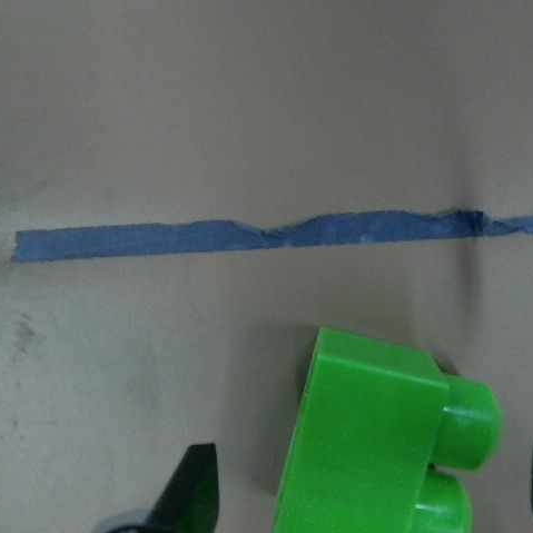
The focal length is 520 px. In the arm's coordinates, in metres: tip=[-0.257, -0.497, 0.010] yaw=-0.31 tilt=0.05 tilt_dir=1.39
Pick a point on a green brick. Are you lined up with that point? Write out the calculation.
Green brick: pixel (366, 444)
Spot straight below the gripper: (371, 453)
Error right in the picture: about -0.002 m
Error up in the picture: about 0.010 m
Picture right, in the arm's axes = (cos(yaw), sin(yaw)) = (cos(-0.31), sin(-0.31)) = (0.952, -0.305)
Picture up, in the arm's axes = (-sin(yaw), cos(yaw)) = (0.305, 0.952)
Move = error right * picture right + error up * picture up = -0.002 * (0.952, -0.305) + 0.010 * (0.305, 0.952) = (0.001, 0.010) m
Goal = tip + move = (-0.257, -0.497) + (0.001, 0.010) = (-0.256, -0.487) m
Length of the move = sqrt(0.001^2 + 0.010^2) = 0.010 m
Lined up (within 0.02 m)? 0.010 < 0.02, so yes
